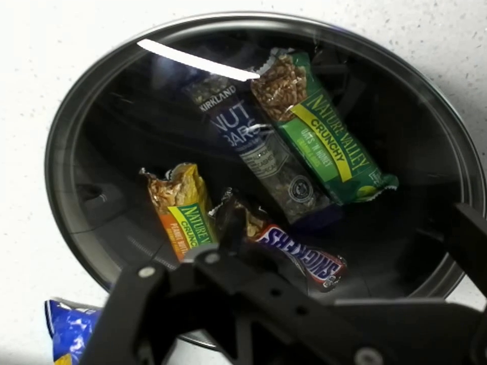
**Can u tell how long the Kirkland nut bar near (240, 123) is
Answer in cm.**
12.5 centimetres

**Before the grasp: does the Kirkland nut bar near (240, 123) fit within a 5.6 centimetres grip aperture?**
yes

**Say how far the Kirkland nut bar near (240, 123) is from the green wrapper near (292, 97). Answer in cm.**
4.0 centimetres

